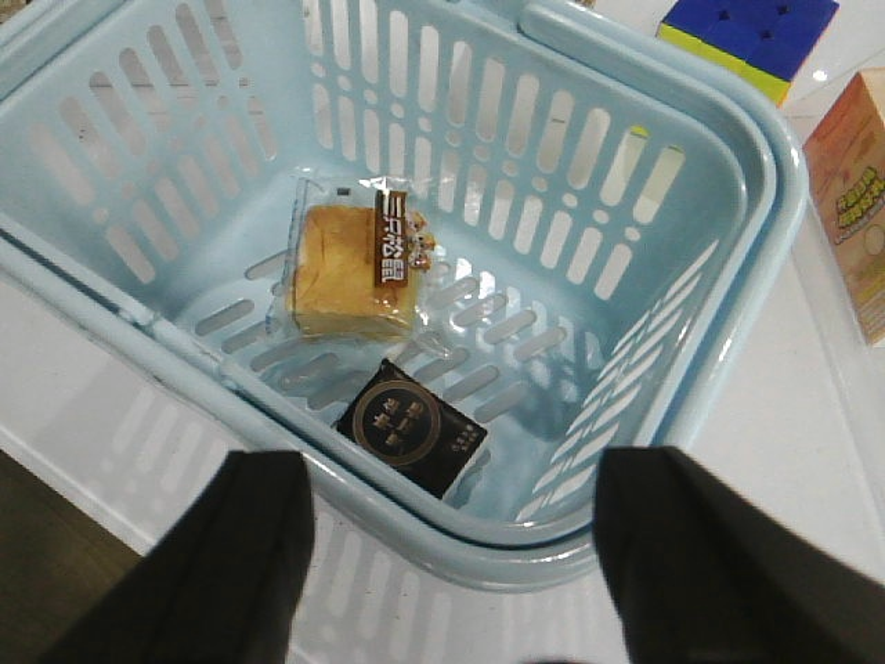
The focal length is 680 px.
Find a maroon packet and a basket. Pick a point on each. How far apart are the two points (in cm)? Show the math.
Maroon packet: pixel (397, 421), depth ≈ 37.3 cm
Basket: pixel (616, 204), depth ≈ 35.4 cm
Difference across the image ≈ 16.3 cm
Depth difference = 37.3 - 35.4 = 1.9 cm
Total distance = sqrt(difference across the image^2 + depth difference^2) = sqrt(16.3^2 + 1.9^2) = 16.4 cm
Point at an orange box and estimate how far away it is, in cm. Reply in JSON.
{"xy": [846, 145], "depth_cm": 44.4}
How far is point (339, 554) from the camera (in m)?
0.376
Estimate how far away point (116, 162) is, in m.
0.351
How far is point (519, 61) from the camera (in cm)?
32.2
